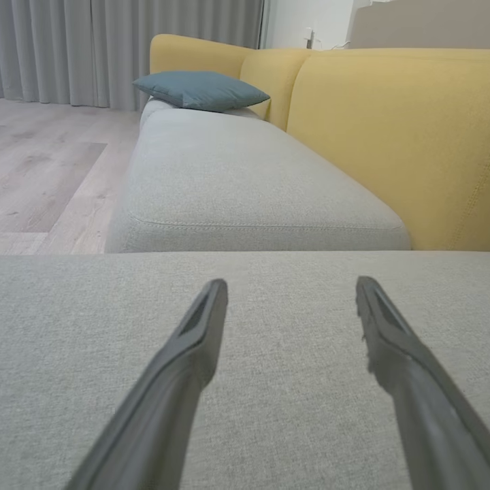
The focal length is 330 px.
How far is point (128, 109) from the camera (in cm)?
316.9
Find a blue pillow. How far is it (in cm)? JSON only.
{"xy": [203, 90], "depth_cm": 146.0}
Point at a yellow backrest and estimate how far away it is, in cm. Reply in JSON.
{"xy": [466, 130], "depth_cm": 60.0}
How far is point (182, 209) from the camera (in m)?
0.530
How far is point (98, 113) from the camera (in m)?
2.851
